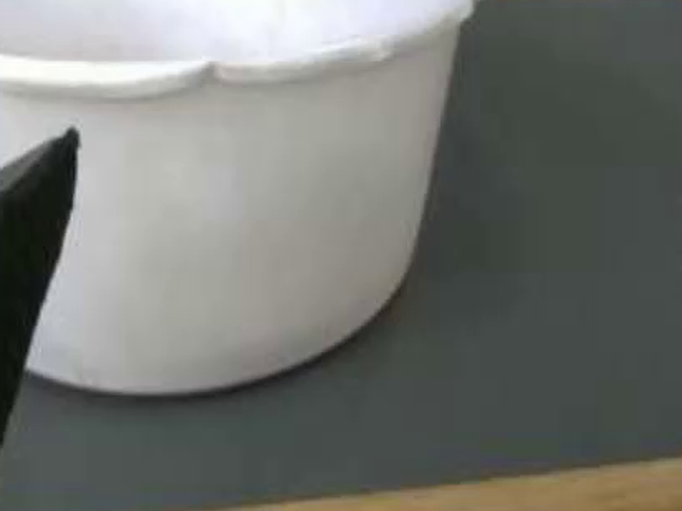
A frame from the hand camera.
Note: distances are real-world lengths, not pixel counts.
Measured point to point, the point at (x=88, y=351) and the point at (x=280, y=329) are 6.0 centimeters apart.
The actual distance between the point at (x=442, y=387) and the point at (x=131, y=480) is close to 10.2 centimeters.
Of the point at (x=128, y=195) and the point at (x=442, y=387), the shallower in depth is the point at (x=128, y=195).
